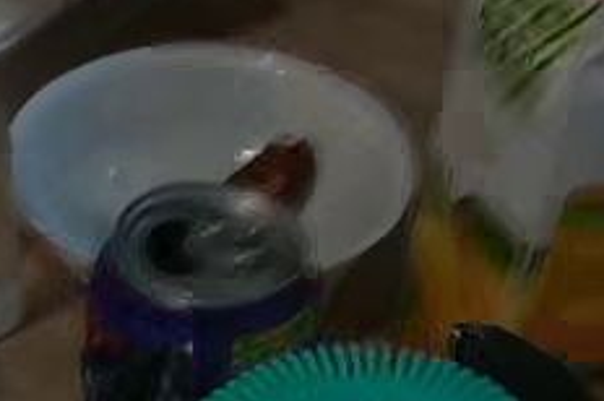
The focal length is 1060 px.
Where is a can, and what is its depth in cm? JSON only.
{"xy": [201, 274], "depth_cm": 26.6}
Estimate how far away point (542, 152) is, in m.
0.258
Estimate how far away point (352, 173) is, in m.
0.423
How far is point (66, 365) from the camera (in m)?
0.379
